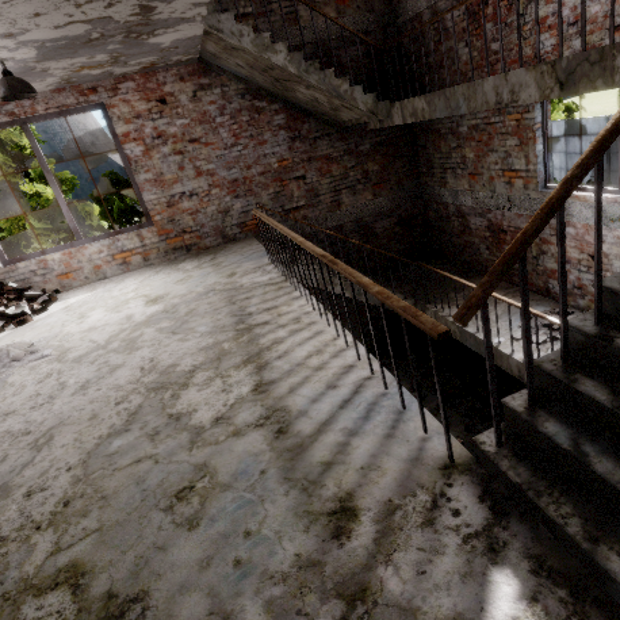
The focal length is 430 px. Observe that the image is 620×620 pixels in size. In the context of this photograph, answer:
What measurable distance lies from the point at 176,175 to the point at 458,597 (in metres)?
8.29

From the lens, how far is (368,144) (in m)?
9.15

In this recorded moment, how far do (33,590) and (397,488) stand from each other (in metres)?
1.83

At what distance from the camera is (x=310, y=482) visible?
93.0 inches

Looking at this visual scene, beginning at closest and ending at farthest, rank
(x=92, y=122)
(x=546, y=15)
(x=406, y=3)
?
(x=546, y=15), (x=406, y=3), (x=92, y=122)

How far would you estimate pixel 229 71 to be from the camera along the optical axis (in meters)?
7.95

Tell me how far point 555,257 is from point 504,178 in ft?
5.30

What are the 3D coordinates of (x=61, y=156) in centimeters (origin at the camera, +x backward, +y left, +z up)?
(-7671, 4054, 2553)

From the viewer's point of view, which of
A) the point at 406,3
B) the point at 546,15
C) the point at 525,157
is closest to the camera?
the point at 546,15

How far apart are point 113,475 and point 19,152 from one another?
1029 inches

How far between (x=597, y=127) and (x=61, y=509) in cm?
2761

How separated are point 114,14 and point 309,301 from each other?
3.56 meters

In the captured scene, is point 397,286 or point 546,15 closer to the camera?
point 546,15

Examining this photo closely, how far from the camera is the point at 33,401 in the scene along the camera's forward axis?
434cm

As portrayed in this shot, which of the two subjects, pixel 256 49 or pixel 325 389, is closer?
pixel 325 389

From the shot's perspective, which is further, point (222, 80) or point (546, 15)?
point (222, 80)

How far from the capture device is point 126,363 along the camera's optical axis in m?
4.59

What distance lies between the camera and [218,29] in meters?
5.79

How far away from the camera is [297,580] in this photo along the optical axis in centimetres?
187

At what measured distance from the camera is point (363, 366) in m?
3.29

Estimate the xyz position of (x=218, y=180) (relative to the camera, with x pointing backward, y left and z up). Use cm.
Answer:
(-864, 171, 251)

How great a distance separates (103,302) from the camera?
7092 millimetres

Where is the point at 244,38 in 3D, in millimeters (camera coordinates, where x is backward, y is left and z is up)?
(-5896, 839, 3629)
